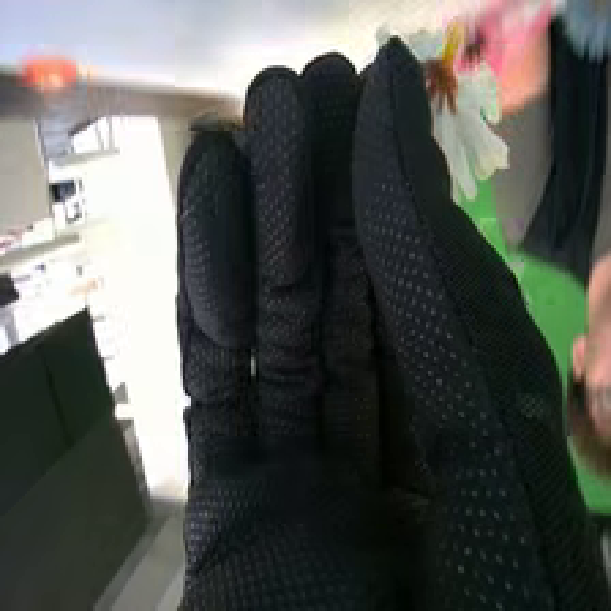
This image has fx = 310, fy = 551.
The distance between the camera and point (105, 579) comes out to 687 mm.
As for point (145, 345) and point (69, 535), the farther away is point (145, 345).
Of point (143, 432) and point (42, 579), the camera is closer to point (42, 579).
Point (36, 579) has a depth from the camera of 591 mm.
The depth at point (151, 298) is 3322 mm.
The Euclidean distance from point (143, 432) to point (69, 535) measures 3396 mm.
